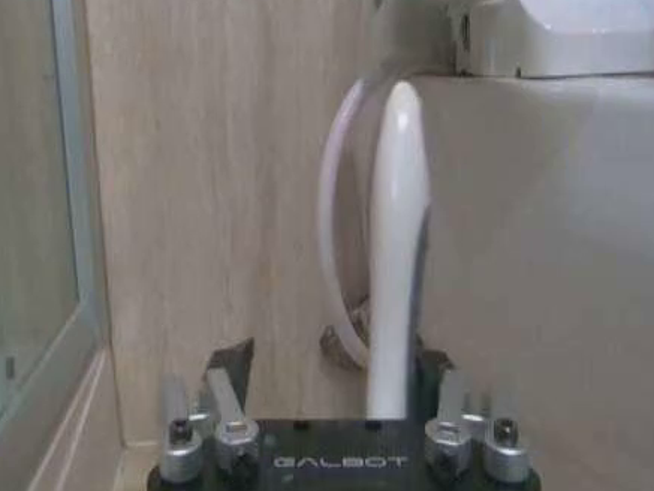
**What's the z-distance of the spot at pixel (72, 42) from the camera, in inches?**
22.9

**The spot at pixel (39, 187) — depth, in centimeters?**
57.9

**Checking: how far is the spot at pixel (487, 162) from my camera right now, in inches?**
12.9

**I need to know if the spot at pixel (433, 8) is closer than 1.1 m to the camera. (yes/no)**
Yes.

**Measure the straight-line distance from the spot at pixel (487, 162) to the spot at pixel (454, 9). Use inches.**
5.4

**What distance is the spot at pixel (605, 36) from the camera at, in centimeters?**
29.6

